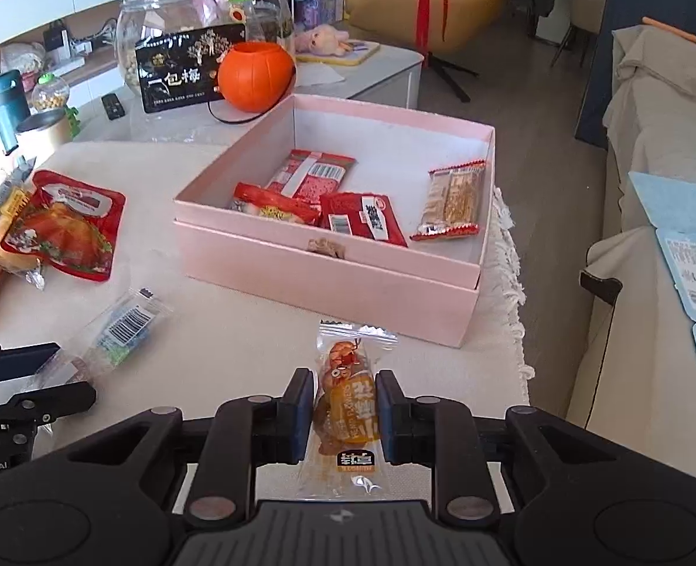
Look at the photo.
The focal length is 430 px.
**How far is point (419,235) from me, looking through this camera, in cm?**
~33.2 cm.

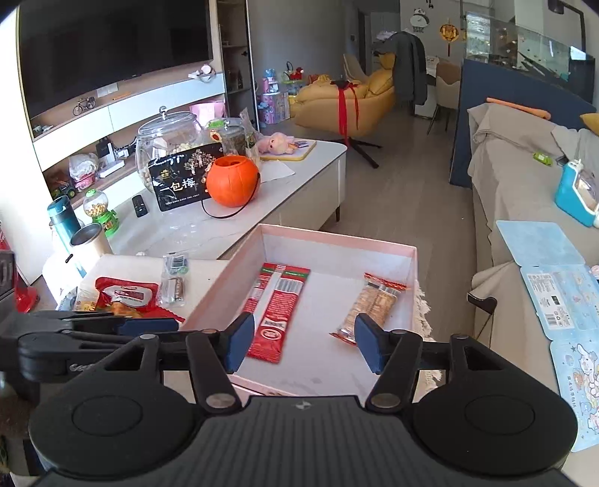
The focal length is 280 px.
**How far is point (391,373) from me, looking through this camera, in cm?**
~6.7 cm.

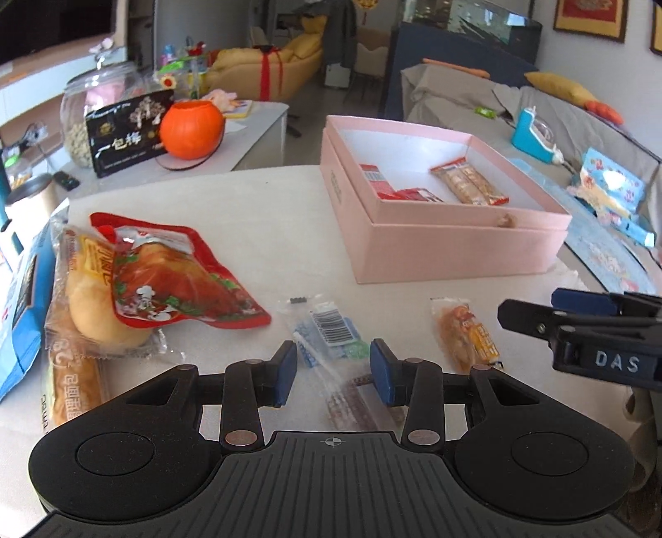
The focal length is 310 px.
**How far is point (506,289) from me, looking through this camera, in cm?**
~22.9 cm.

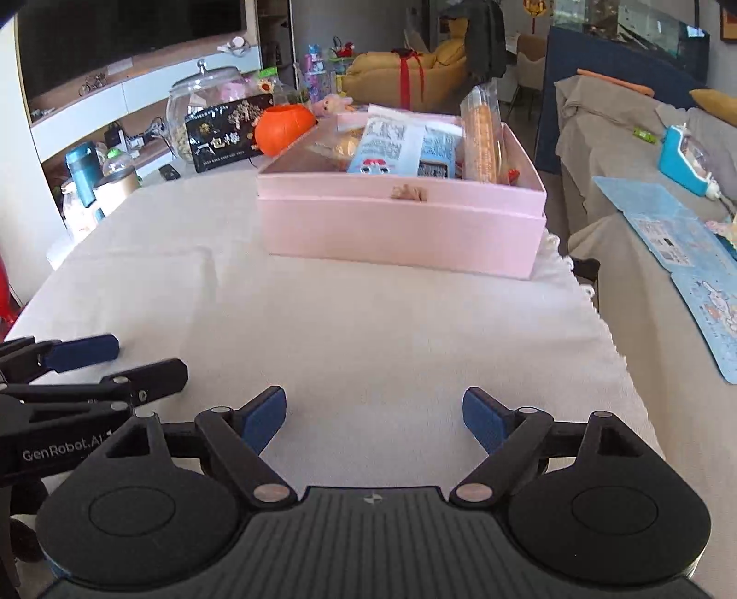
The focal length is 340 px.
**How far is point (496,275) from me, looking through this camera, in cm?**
~22.8 cm.

